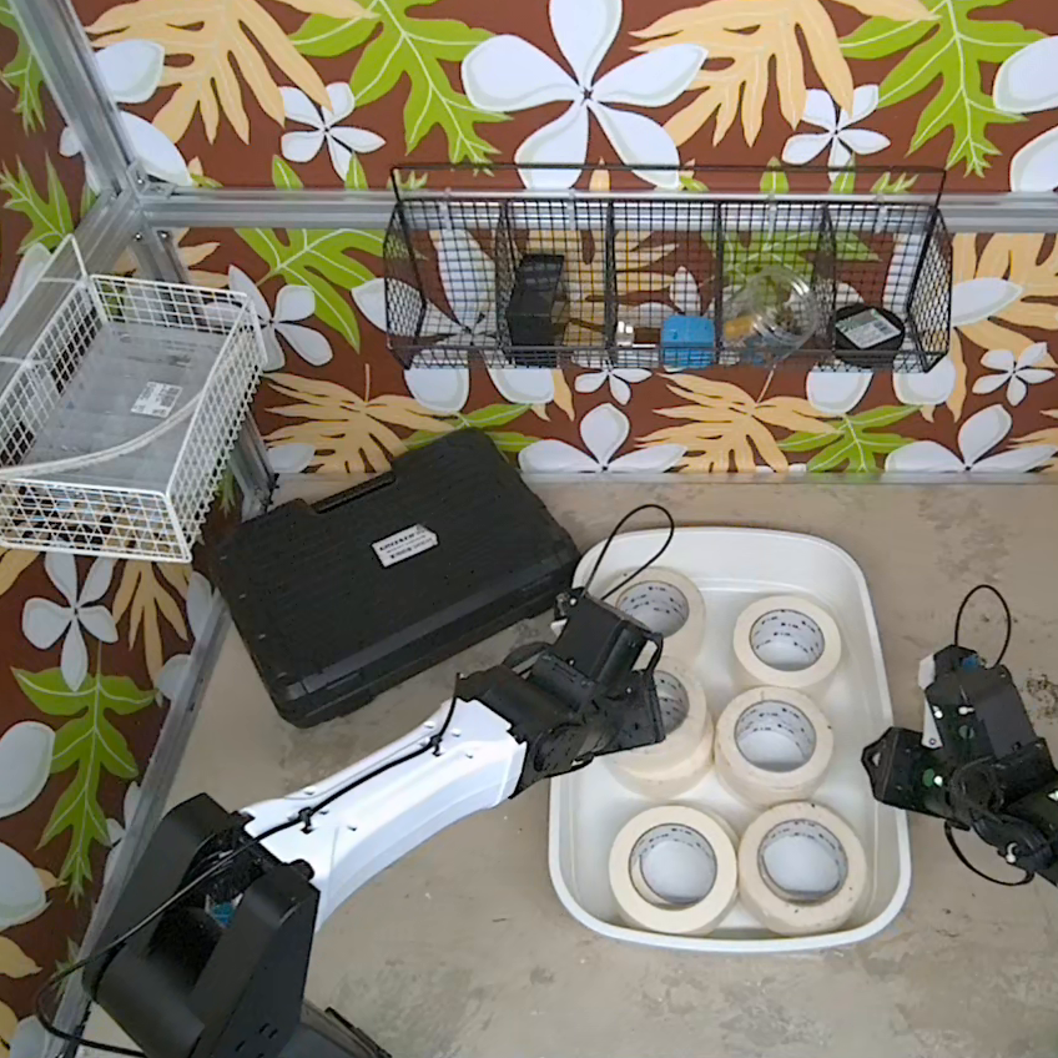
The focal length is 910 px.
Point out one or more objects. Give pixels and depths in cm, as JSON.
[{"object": "white plastic storage tray", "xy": [764, 811], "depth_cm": 86.6}, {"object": "black plastic tool case", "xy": [369, 582], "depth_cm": 105.1}, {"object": "blue box in basket", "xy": [689, 339], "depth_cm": 96.9}]
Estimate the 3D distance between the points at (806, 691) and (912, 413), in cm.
45.4
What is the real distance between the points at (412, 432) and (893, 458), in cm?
65.6
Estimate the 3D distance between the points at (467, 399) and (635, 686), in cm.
55.7
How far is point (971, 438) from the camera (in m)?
1.230
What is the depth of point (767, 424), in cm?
120.8
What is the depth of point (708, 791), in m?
0.946
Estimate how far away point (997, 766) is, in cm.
65.8
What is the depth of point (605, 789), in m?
0.950
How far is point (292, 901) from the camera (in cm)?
43.1
